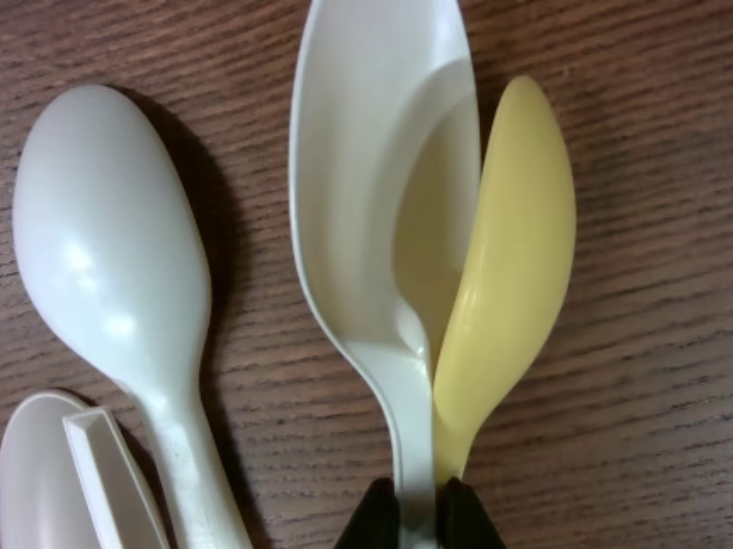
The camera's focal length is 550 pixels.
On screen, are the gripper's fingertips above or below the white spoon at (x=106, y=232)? below
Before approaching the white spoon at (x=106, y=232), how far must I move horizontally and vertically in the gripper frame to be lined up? left 52 millimetres, up 44 millimetres
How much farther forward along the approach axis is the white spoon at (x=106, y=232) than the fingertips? about 16 millimetres
